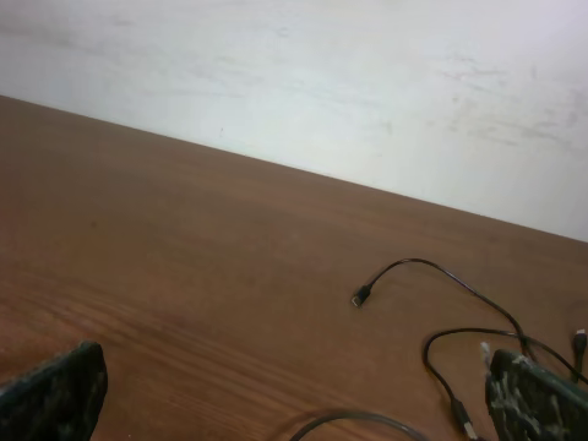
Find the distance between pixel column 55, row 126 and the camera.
The depth is 681 millimetres.
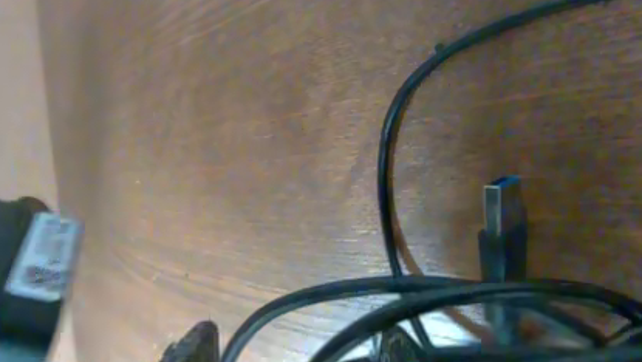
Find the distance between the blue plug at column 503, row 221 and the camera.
The depth is 133 millimetres.
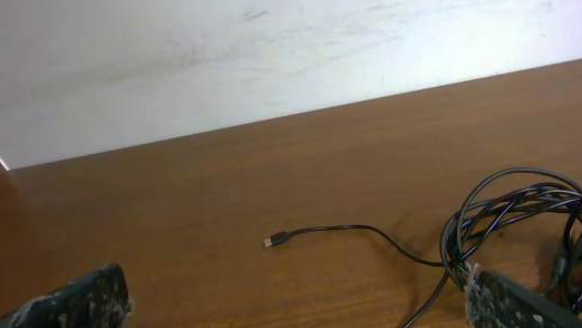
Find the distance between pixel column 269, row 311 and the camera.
The depth is 292 millimetres.
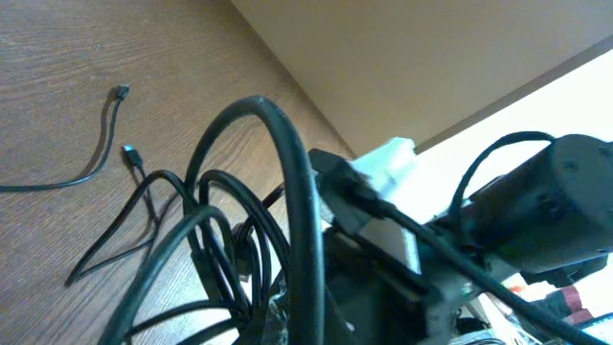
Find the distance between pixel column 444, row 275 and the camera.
The depth is 163 millimetres.
